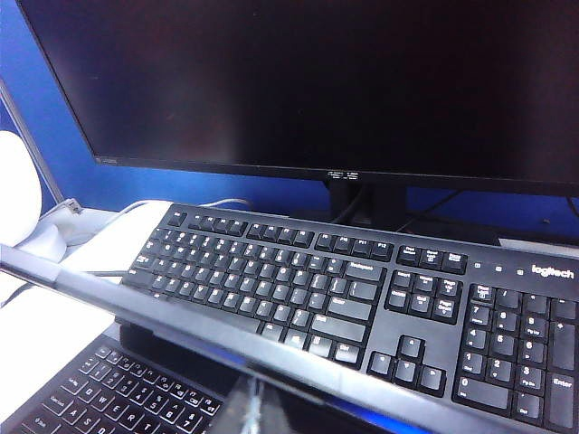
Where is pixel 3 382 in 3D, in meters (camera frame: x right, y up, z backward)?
(-0.288, -0.164, -0.405)

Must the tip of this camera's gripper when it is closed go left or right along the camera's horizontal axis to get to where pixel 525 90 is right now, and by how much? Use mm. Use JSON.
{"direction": "right", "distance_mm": 151}

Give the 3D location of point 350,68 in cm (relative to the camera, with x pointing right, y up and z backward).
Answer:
(4.0, 10.4, -29.2)

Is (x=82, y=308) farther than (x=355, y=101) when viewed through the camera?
Yes

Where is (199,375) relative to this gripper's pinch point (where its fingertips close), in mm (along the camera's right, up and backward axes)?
(-73, -100, -258)

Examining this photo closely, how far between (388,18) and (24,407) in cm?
42.6

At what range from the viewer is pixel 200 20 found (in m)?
0.320

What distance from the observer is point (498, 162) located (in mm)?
289

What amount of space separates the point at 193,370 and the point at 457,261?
25.0 centimetres

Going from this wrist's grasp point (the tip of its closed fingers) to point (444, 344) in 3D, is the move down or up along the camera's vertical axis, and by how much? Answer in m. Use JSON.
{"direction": "down", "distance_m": 0.064}

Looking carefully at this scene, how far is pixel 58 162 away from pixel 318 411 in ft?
2.470

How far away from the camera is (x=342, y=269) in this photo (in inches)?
15.42

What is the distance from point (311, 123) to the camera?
33.4cm

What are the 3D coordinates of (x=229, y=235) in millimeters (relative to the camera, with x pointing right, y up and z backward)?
(-74, -23, -465)

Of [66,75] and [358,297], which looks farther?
[66,75]

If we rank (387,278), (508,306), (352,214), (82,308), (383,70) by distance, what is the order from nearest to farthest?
(383,70), (508,306), (387,278), (352,214), (82,308)

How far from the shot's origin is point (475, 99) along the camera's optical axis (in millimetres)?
270

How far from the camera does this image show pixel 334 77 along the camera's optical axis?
0.302 metres

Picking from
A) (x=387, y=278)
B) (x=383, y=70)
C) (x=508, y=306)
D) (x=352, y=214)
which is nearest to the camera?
(x=383, y=70)

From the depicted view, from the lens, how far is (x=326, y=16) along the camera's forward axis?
278 mm

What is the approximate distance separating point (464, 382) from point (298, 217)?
0.294 metres

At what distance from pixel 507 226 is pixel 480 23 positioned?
0.966ft

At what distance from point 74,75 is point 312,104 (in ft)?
0.875

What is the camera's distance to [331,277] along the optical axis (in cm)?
39.3

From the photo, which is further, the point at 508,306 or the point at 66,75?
the point at 66,75

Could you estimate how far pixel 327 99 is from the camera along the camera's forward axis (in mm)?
315

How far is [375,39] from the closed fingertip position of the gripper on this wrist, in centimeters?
24.3
